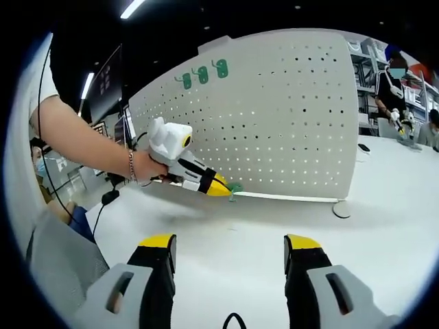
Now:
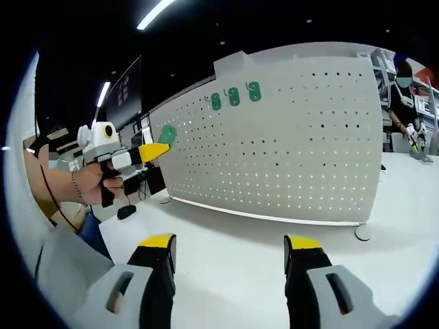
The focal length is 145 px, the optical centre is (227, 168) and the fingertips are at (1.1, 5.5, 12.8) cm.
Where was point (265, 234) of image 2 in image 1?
[244, 210]
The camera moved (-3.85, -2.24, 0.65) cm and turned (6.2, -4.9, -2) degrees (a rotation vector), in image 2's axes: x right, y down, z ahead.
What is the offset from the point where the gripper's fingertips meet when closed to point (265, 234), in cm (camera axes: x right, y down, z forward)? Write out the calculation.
Match in image 1: (244, 210)
Lens distortion: too large to triangulate
Estimated depth: about 31.1 cm
Right of the camera: about 8.9 cm
Down from the camera: about 15.5 cm
Offset = (right, down, depth) - fingertips = (8.9, 15.5, 31.1) - (1.1, 5.5, 12.8) = (7.8, 10.0, 18.3) cm
Between the fingers? no
